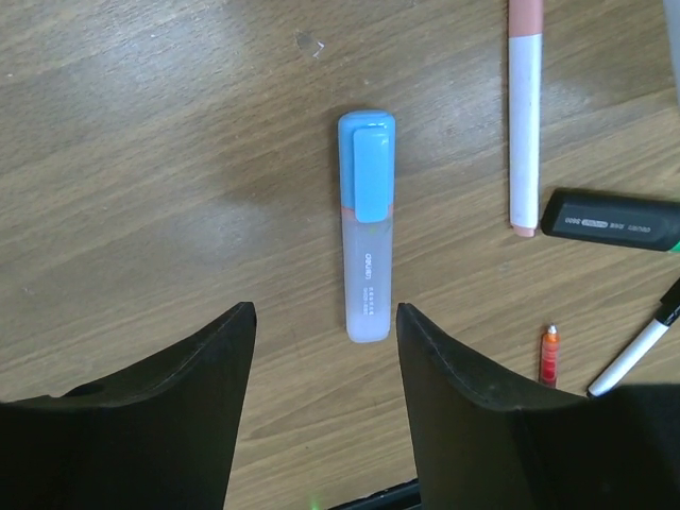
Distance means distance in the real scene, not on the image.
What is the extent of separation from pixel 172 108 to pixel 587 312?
25.5 cm

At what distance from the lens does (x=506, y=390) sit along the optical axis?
0.07 m

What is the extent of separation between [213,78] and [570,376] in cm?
28.4

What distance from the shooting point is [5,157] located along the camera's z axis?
16.5cm

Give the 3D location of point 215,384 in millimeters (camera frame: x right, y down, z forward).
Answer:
(-32, 31, 103)

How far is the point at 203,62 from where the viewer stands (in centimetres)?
15.9

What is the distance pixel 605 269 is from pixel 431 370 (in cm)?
20.1

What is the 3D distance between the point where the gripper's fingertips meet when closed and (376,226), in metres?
0.06

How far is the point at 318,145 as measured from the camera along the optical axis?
181 mm

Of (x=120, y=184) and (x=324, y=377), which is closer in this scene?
(x=120, y=184)

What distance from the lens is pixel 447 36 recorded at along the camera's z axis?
0.17 metres

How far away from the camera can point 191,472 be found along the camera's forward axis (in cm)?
8.8

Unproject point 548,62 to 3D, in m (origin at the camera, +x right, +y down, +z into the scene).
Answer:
(0.089, -0.086, 0.178)

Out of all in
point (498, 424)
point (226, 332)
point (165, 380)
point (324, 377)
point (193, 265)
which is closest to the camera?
point (498, 424)

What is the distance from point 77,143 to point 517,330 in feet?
0.82

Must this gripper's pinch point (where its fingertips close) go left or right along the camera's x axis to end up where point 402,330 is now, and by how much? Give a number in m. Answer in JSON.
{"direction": "right", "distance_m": 0.026}

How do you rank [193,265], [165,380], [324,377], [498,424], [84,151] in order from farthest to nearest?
1. [324,377]
2. [193,265]
3. [84,151]
4. [165,380]
5. [498,424]

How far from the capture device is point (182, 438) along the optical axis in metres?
0.08

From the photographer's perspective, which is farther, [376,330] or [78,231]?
[376,330]

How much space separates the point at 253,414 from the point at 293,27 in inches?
8.35

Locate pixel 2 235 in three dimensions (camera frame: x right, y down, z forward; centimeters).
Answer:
(-14.8, -1.1, 17.9)

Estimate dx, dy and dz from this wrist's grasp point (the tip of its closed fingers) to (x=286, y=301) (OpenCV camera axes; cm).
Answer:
(-2.3, 0.3, 6.9)

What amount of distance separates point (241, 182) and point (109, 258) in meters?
0.07

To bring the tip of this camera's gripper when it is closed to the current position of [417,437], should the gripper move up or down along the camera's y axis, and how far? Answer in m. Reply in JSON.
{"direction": "down", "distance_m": 0.029}

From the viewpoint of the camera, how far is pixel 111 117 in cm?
16.3

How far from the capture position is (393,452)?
0.967 feet

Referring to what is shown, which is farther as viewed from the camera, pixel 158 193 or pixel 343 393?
pixel 343 393
